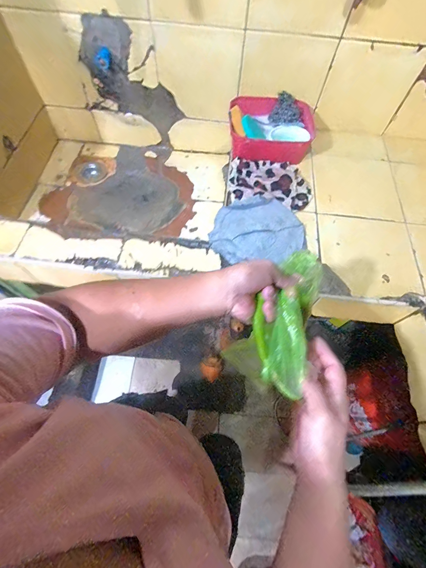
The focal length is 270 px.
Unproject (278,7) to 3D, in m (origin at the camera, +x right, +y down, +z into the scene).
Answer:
(0.128, -0.540, 0.531)

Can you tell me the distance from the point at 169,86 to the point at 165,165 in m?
0.193

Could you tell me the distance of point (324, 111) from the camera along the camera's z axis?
693 millimetres

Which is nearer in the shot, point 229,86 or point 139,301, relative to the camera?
point 139,301

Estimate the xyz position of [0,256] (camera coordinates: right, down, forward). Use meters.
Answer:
(-0.410, -0.054, 0.525)

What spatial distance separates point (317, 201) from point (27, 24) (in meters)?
0.699

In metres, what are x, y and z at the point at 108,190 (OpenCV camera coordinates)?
(-0.292, -0.263, 0.760)

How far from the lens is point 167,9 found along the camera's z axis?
55.9 cm

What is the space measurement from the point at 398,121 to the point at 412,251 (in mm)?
363

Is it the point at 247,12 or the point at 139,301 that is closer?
the point at 139,301

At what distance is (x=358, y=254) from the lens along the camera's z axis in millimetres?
564

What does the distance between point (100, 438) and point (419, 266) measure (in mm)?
632

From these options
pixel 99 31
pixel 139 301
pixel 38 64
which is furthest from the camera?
pixel 38 64

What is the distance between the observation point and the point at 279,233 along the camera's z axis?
1.869ft

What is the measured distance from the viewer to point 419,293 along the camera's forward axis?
52.9cm

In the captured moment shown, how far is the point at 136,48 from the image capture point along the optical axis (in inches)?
24.32

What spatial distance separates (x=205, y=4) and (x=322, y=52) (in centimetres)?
26.2

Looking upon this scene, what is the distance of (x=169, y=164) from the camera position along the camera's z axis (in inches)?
31.87

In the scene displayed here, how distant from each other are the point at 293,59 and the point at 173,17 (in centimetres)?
27.1

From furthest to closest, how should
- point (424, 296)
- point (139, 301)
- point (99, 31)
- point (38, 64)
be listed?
point (38, 64), point (99, 31), point (424, 296), point (139, 301)

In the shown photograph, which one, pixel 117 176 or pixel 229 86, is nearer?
pixel 229 86

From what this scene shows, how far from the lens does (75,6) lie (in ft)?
1.966

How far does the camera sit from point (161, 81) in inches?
26.59
